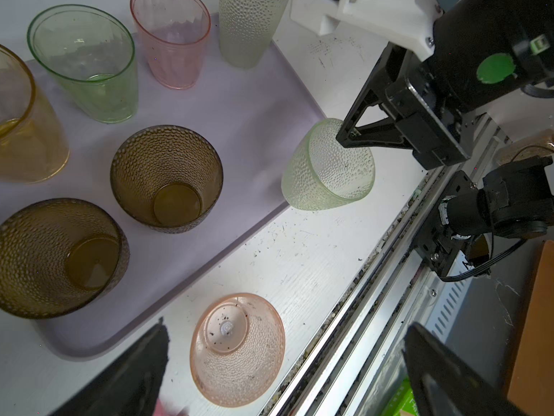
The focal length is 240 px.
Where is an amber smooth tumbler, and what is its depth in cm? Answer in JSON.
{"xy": [4, 136], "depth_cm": 15.7}
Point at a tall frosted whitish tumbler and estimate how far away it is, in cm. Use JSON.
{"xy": [252, 6], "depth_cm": 25.5}
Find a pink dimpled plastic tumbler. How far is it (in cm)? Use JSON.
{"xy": [166, 8], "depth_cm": 26.1}
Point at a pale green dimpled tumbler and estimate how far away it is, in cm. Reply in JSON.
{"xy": [80, 42], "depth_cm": 23.0}
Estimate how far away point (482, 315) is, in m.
0.386
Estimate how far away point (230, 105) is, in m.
0.325
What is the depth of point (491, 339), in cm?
37.9
